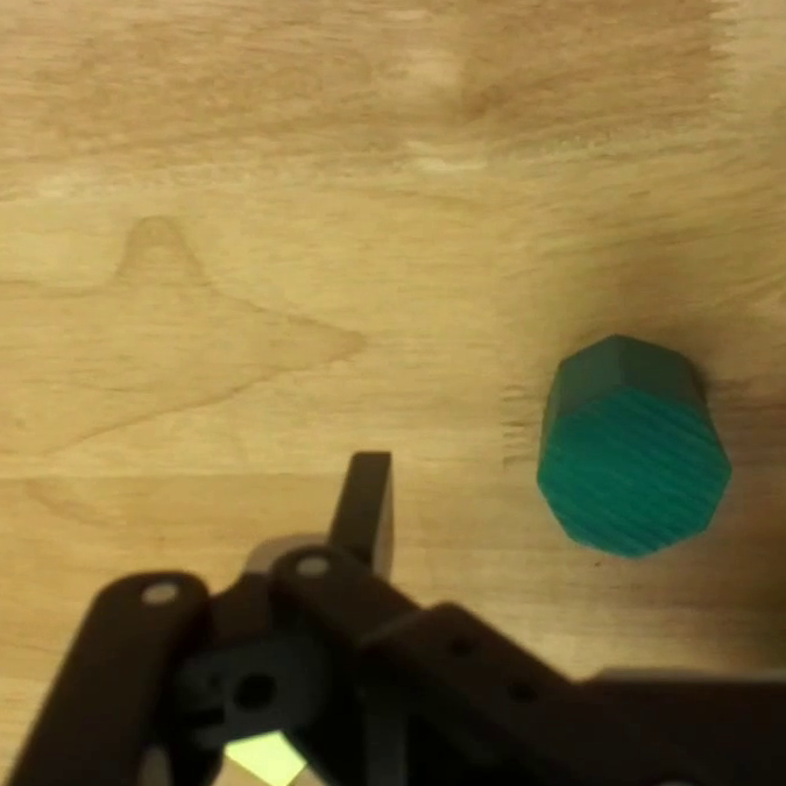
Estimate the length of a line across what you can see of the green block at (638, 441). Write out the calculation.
Actual size ≈ 3.7 cm
Edges: (537, 475), (712, 418)
Size in pixels = √((712 − 537)² + (475 − 418)²) = 184 px
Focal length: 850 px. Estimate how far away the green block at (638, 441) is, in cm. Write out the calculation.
Distance = focal length × actual size / size in pixels = 850 × 3.7 / 184 = 17.1 cm
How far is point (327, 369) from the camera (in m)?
0.219
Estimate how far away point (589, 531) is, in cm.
18.2
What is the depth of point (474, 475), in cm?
22.4
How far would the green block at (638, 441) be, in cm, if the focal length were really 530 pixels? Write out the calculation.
Distance = focal length × actual size / size in pixels = 530 × 3.7 / 184 = 10.7 cm
